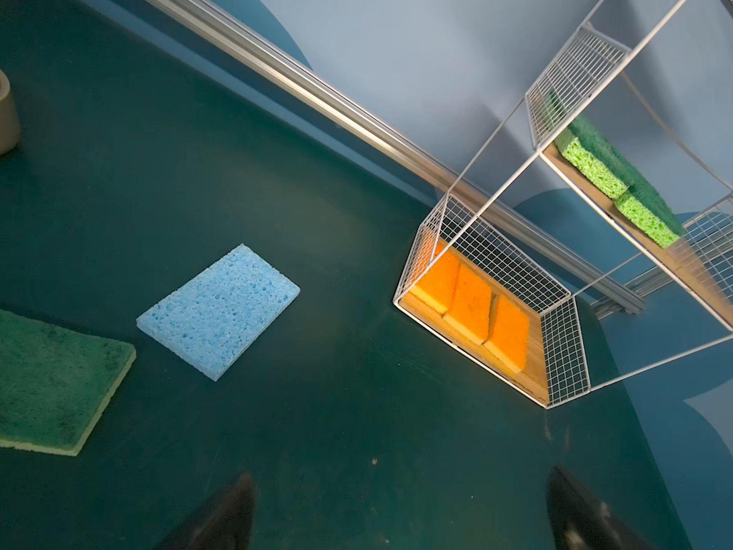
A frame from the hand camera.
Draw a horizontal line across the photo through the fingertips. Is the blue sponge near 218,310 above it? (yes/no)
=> yes
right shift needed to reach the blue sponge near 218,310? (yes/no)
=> no
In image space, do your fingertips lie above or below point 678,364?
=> below
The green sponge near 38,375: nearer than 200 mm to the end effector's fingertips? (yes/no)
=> no
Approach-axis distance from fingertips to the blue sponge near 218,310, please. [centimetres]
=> 17.3 cm
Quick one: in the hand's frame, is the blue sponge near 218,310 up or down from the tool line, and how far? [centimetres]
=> down 5.0 cm
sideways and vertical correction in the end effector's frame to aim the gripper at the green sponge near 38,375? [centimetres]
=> left 23.0 cm and down 4.4 cm
